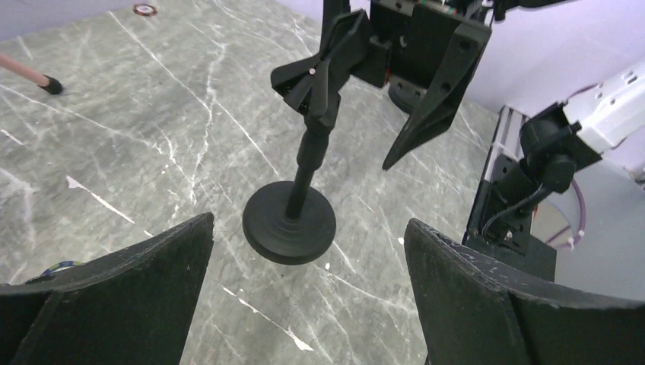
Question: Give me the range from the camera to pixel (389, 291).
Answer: About 36.8 centimeters

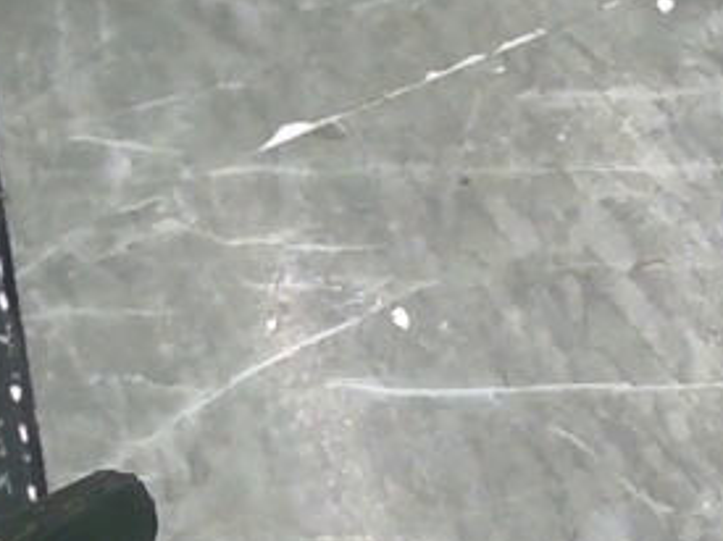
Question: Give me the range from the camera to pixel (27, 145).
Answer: About 46.4 centimeters

